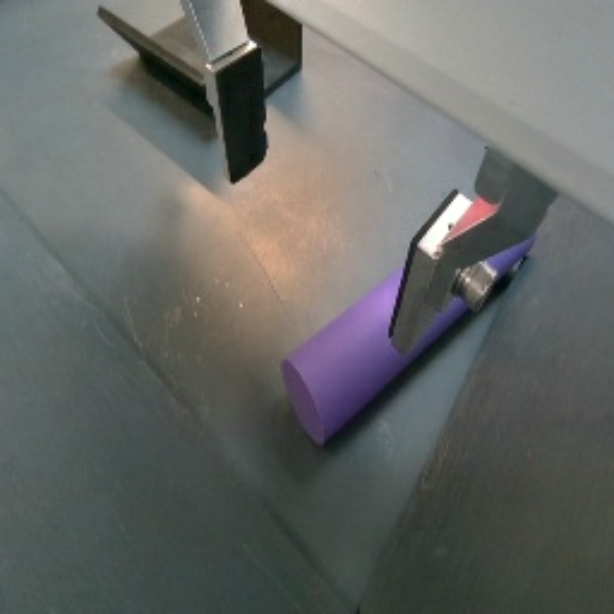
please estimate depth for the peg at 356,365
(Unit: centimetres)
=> 15.7 centimeters
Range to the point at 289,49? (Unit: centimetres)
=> 31.0 centimeters
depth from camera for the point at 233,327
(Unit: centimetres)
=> 19.9 centimeters
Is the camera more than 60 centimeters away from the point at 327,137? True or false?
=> false
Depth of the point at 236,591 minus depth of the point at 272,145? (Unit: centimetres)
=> -15.4 centimeters
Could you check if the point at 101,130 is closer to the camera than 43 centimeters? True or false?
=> true
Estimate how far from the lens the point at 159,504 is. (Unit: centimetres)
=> 12.4 centimeters
